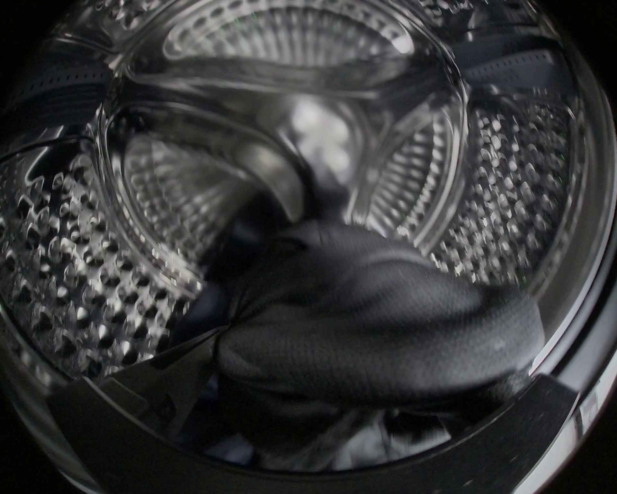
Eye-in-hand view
Of the surface at <427, 132> and the surface at <306, 94>, the lower depth value goes to the surface at <306, 94>.
When the surface at <423, 134> and the surface at <180, 146> are compared by distance to the camera, the closer is the surface at <180, 146>.
The actual distance between the surface at <423, 134> and the surface at <309, 211> is close to 0.17 m.
Out of the surface at <309, 211> and the surface at <327, 96>, the one further from the camera is the surface at <309, 211>.
In this image, the depth of the surface at <283, 213> is roughly 0.17 m.
